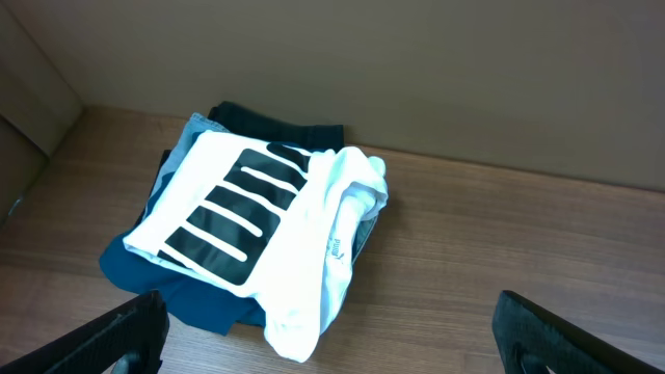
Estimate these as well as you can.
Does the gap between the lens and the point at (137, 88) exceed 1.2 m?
no
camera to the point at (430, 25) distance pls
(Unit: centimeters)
35.1 cm
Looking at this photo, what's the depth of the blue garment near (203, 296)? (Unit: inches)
13.2 in
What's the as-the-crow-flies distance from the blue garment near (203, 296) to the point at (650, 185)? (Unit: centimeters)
65.8 cm
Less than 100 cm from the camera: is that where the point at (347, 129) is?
yes
